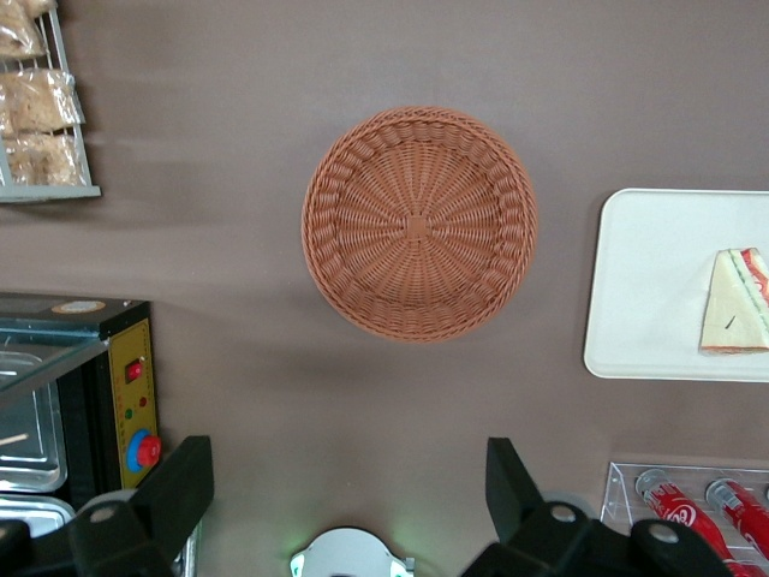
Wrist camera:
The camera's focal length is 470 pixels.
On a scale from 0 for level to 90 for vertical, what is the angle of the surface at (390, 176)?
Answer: 1 degree
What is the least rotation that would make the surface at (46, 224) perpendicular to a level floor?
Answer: 90 degrees
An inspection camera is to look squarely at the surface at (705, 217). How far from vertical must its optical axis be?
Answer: 1 degree
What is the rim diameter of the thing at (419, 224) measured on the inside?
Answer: 275 mm
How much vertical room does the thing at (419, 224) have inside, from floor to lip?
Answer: 47 mm
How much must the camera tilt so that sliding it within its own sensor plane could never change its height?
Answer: 13 degrees
